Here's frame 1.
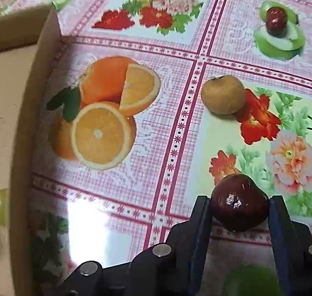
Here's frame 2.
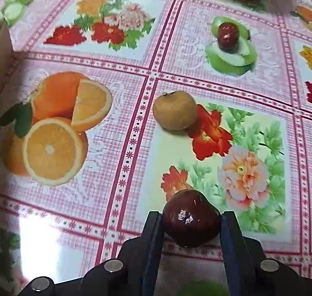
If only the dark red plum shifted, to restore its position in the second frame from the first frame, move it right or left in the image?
left
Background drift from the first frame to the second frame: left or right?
left
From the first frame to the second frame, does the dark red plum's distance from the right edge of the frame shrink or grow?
grow
